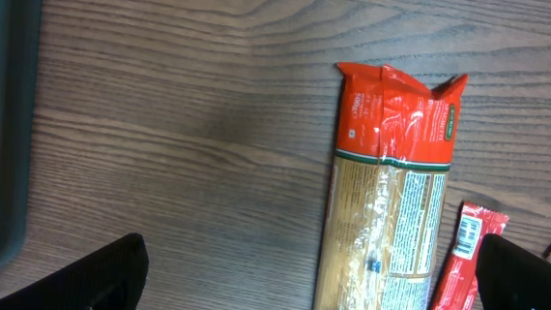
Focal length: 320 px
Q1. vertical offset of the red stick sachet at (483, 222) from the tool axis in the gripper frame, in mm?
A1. down by 92 mm

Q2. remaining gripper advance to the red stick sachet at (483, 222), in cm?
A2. 12.0 cm

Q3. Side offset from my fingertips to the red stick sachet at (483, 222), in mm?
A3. right by 137 mm

